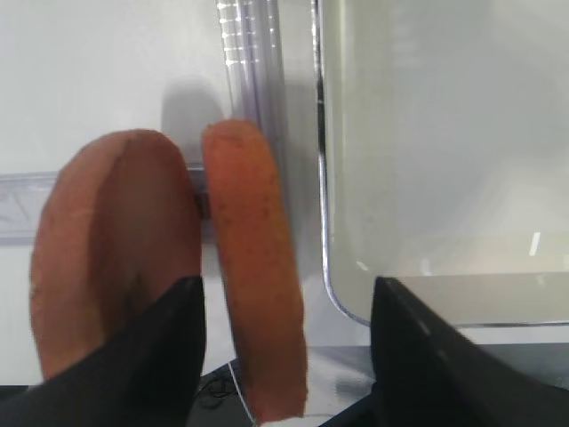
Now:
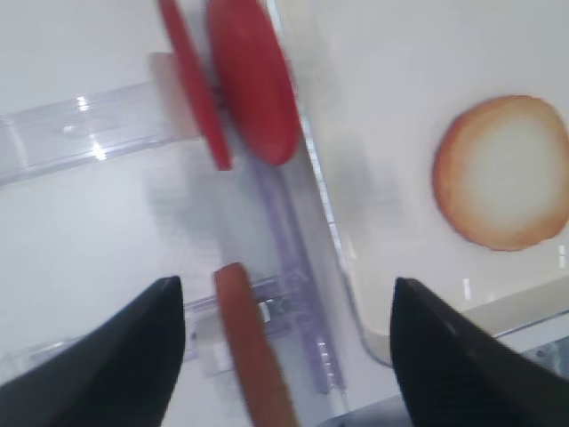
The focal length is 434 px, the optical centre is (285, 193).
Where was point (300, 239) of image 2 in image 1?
[283, 121]
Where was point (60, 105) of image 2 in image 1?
out of view
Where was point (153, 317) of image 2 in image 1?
on the gripper
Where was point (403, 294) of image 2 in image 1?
on the gripper
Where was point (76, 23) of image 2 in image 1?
out of view
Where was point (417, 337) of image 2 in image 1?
on the gripper
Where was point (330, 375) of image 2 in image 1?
hidden
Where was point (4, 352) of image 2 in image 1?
out of view
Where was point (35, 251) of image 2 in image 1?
out of view
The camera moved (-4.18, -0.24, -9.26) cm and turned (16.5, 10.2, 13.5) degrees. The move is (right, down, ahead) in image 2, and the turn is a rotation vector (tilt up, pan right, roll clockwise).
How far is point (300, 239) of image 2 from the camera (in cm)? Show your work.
Same point in image 1: (283, 121)
Lens distortion: small
Without the rotation = (283, 121) rotated by (-16.5, -10.2, -13.5) degrees = (203, 258)
Shift in x = 203 - 300 = -97 px
Pixels from centre = 203 - 285 = -82 px
Depth = (focal length * move right - pixels from centre * move ahead) / shift = (434 * (-4.18) - (-82) * (-9.26)) / (-97) = (-1814.12 - 759.32) / (-97) = -2573.44 / (-97) = 26.5 cm
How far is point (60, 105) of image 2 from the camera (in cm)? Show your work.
Same point in image 1: out of view, so can't triangulate
Estimated depth ≈ 23.1 cm
